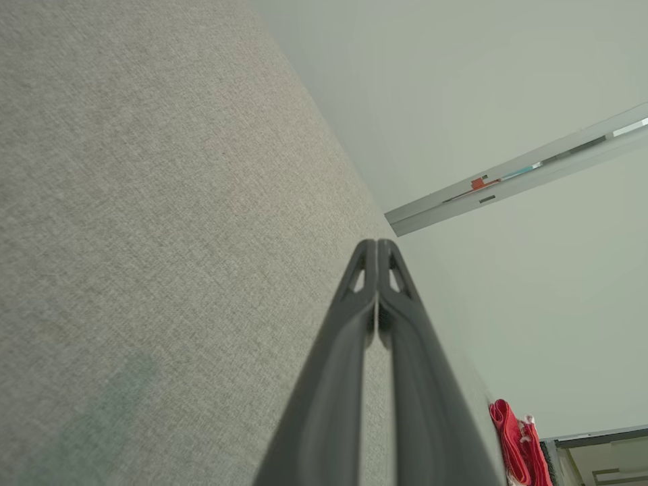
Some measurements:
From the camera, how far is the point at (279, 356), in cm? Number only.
20.9
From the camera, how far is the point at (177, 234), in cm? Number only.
18.4
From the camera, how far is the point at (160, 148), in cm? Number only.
19.3
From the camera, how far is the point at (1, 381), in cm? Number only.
11.9
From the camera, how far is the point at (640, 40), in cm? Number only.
46.8
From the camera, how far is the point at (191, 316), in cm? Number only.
17.6
